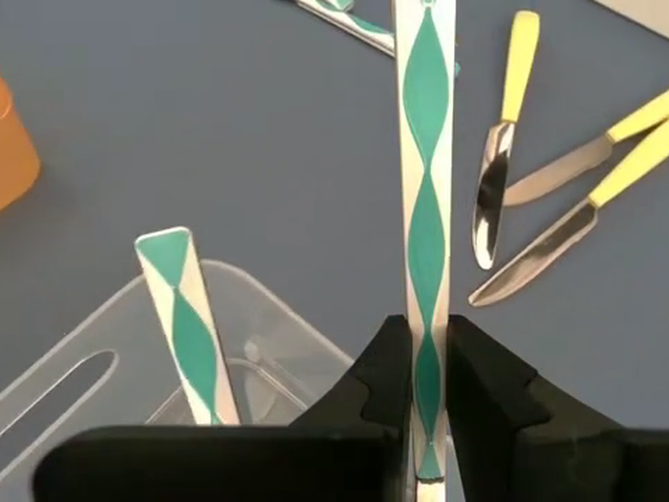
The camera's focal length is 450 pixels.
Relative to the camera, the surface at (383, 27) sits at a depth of 309 millimetres.
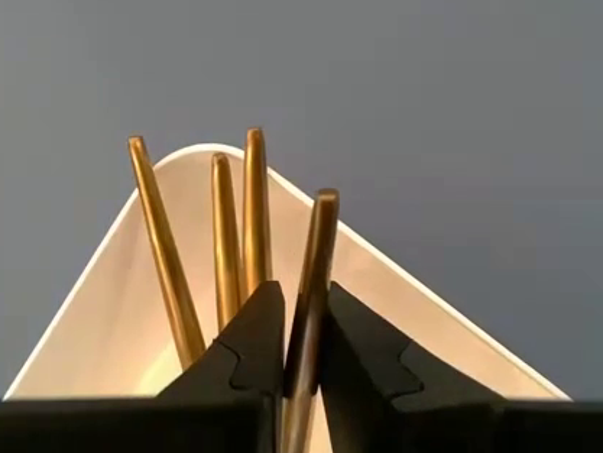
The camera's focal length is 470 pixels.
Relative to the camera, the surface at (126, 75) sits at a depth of 222 millimetres.
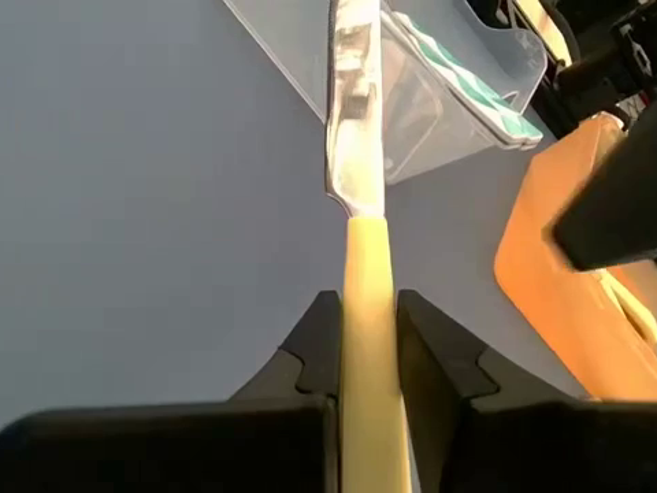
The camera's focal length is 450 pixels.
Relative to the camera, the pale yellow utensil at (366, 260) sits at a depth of 122 millimetres.
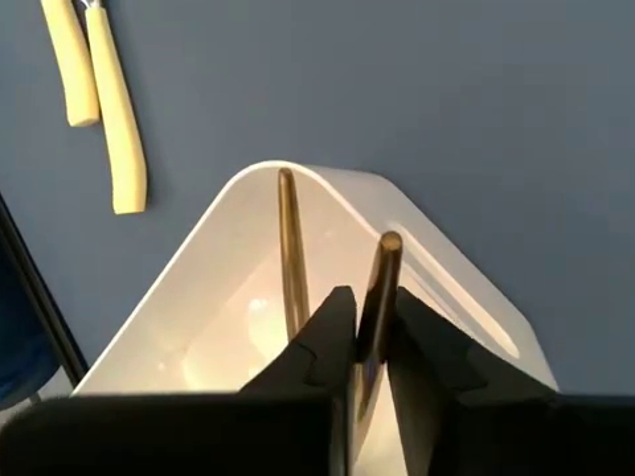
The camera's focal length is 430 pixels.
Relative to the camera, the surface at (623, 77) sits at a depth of 150 millimetres.
